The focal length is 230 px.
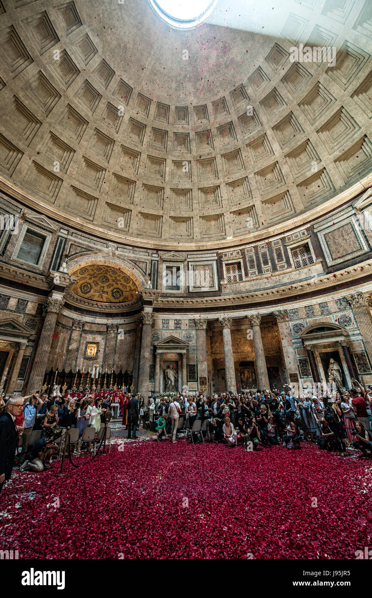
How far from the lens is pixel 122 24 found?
69.7ft

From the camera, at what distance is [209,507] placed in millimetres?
4062

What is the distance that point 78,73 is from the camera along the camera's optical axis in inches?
819

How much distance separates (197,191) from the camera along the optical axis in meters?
26.0

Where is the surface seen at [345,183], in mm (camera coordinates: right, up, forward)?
(13376, 9693, 19359)

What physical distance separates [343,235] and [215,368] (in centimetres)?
1606

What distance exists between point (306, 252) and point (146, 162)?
63.1 feet

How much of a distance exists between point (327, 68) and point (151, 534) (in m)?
30.9

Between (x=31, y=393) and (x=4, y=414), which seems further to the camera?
(x=31, y=393)

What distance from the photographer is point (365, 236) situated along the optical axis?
16766 mm

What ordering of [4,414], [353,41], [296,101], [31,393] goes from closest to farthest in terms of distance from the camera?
[4,414] → [31,393] → [353,41] → [296,101]

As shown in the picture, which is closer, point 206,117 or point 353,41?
point 353,41

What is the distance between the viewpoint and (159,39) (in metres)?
22.9

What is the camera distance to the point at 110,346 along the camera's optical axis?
2208 cm

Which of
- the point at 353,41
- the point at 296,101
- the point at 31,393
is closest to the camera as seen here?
the point at 31,393

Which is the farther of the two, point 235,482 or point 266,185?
point 266,185

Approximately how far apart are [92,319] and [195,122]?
24.3m

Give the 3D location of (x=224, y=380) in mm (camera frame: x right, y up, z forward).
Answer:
(3797, -7909, 22500)

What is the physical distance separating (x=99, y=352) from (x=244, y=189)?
22725 millimetres

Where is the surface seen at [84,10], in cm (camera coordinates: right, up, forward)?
(-855, 2434, 1947)

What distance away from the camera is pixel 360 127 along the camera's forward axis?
18.7 meters

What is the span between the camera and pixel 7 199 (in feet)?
56.4

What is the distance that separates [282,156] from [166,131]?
12.9 meters
